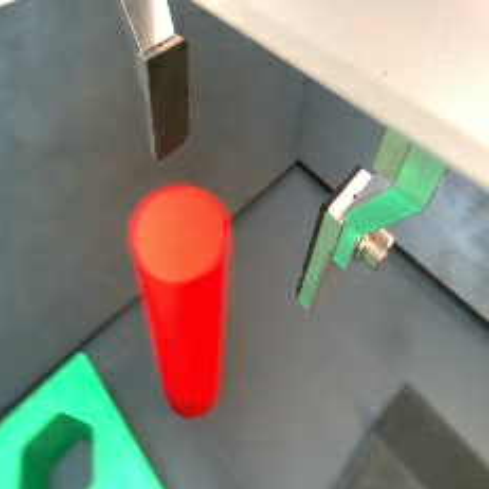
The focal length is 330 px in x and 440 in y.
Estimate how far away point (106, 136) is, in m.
0.30
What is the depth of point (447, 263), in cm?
33.0
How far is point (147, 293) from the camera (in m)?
0.18
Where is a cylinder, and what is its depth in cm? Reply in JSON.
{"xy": [178, 236], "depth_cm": 17.1}
